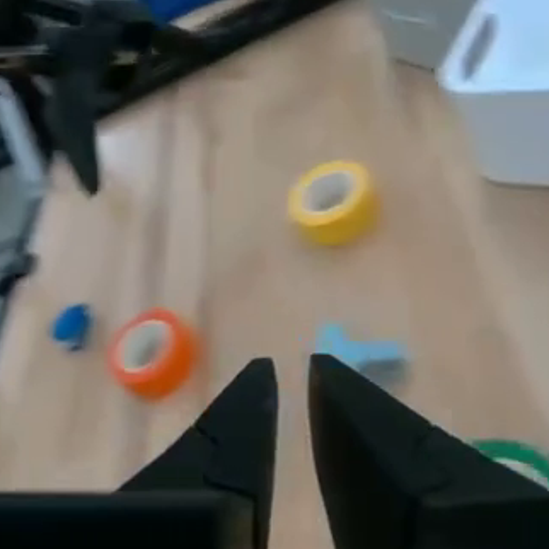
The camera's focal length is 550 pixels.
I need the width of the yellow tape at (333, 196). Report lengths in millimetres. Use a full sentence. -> The true width of the yellow tape at (333, 196) is 58 mm.
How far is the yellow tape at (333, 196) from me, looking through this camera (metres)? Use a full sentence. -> Relative to the camera, the yellow tape at (333, 196) sits at a depth of 0.40 m.
